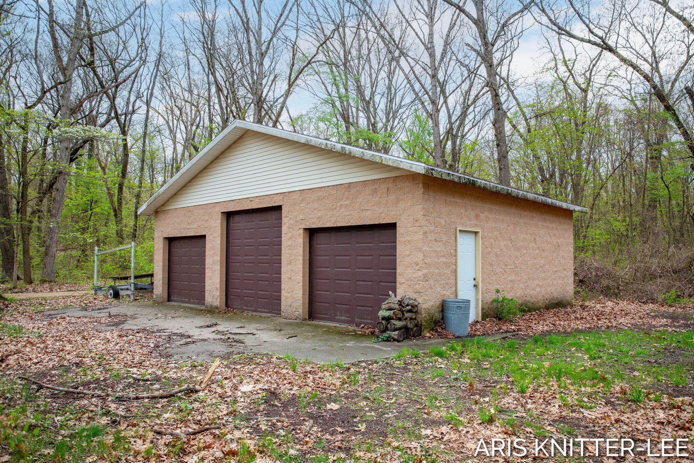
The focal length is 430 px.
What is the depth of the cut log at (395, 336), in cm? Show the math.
Endpoints: (385, 333), (406, 331)
True size ~ 38.0 cm
Size in the image = sqrt((406 - 385)**2 + (333 - 331)**2) = 21 px
Distance from the camera = focal length * true size / size in the image = 430 * 38.0 / 21 = 778.1 cm
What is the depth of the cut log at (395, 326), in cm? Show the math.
Endpoints: (386, 326), (406, 325)
True size ~ 36.8 cm
Size in the image = sqrt((406 - 386)**2 + (326 - 325)**2) = 20 px
Distance from the camera = focal length * true size / size in the image = 430 * 36.8 / 20 = 791.2 cm
